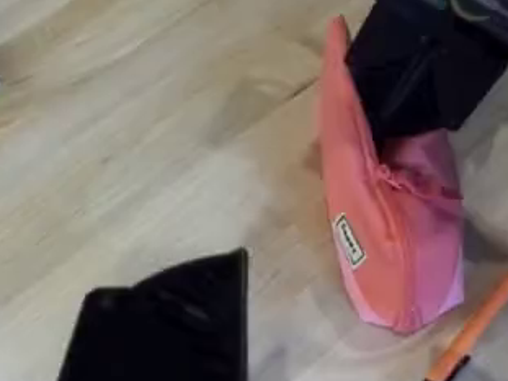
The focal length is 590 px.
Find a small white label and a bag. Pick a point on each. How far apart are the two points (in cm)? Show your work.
Small white label: at (343, 229), depth ≈ 40.8 cm
Bag: at (394, 197), depth ≈ 36.8 cm
Difference across the image ≈ 3.3 cm
Depth difference = 40.8 - 36.8 = 4.0 cm
Total distance = √(difference across the image² + depth difference²) = √(3.3² + 4.0²) = 5.2 cm
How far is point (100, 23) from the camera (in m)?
0.562
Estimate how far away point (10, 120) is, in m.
0.527
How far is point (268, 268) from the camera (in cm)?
45.0
